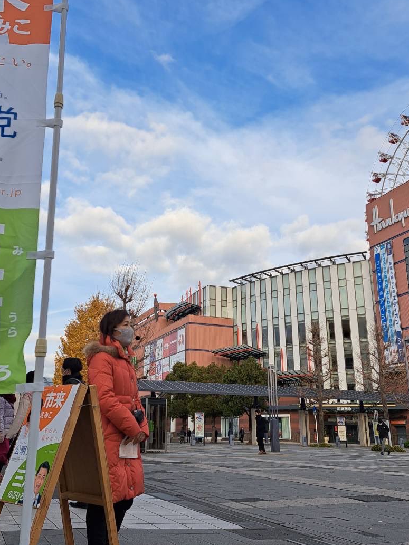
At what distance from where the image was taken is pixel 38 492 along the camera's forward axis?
3107 millimetres

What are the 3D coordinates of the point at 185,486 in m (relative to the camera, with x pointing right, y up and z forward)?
(-0.37, -4.16, 10.74)

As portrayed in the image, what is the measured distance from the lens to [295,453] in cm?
2724

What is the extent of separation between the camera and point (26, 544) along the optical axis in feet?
7.73

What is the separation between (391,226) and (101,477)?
58.2m

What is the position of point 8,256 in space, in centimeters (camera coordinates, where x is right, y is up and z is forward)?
(-96, 8, 265)

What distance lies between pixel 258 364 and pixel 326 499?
5007cm

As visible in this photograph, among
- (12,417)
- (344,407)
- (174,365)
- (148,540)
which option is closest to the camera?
(148,540)

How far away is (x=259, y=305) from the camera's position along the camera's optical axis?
74.2 meters

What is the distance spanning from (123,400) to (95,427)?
0.51 meters

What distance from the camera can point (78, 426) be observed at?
3.85 meters

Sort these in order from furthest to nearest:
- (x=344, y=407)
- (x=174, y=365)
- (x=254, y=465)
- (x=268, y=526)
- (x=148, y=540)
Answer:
(x=174, y=365) → (x=344, y=407) → (x=254, y=465) → (x=268, y=526) → (x=148, y=540)

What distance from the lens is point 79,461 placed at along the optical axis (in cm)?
390

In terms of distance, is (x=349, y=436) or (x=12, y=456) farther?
(x=349, y=436)

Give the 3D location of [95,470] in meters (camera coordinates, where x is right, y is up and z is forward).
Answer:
(-0.74, -1.36, 3.76)

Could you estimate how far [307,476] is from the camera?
44.4 feet

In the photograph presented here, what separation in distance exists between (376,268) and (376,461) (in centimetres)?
4104

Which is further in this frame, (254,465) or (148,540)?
(254,465)

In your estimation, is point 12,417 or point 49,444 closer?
point 49,444

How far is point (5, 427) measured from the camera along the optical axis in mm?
10175

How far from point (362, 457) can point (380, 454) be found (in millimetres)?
4260

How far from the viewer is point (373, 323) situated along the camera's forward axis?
207 ft

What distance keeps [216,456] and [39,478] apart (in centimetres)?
2135
